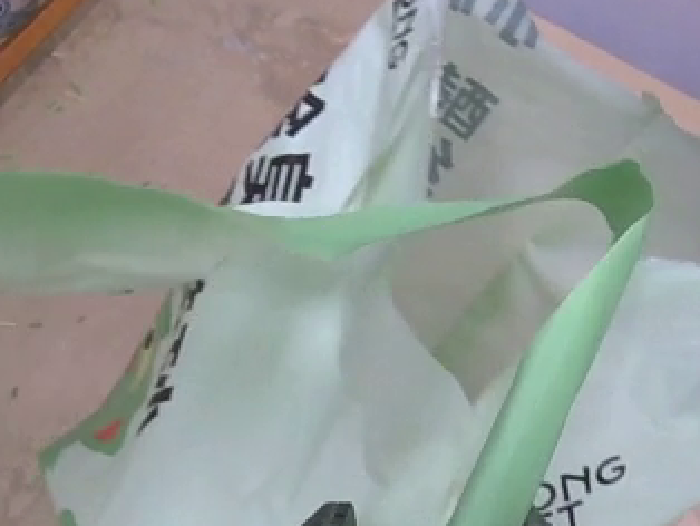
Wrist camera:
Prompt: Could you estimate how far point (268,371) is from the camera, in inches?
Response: About 6.9 inches.

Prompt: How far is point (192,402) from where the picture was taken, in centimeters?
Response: I'd estimate 17.8 centimeters.

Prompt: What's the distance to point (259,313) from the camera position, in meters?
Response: It's about 0.177 meters away.

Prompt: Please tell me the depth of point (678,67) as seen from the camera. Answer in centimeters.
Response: 62.7 centimeters.

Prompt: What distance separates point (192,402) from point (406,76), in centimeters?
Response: Roughly 8.2 centimeters.

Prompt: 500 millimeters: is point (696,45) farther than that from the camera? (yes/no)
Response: yes

